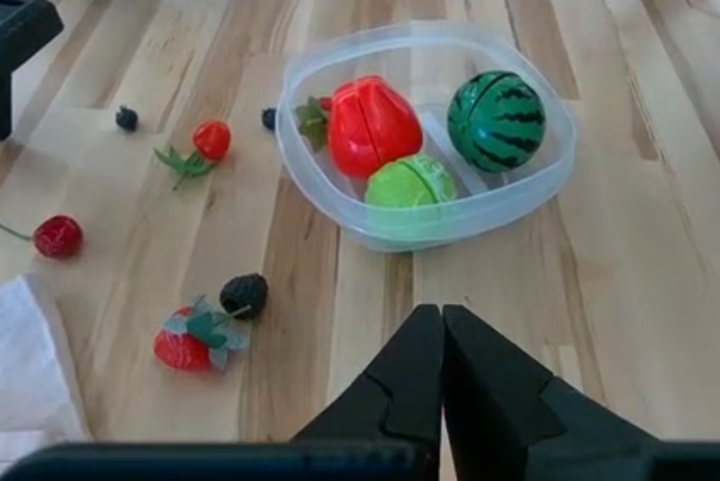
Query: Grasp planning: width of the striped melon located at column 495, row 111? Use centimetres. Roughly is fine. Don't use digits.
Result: six centimetres
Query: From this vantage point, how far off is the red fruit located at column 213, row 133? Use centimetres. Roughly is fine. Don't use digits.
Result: thirty-six centimetres
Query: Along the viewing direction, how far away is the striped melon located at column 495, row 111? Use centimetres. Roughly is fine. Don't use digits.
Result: thirty-two centimetres
